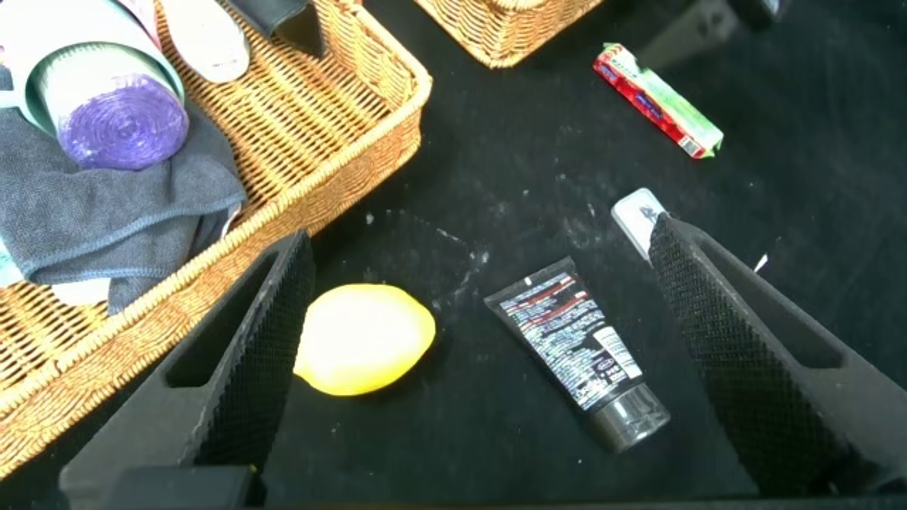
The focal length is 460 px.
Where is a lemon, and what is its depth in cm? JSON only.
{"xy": [370, 325], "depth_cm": 26.3}
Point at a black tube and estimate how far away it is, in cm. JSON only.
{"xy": [546, 306], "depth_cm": 32.2}
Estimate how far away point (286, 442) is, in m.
0.283
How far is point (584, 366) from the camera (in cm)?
29.1
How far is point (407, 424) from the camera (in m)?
0.296
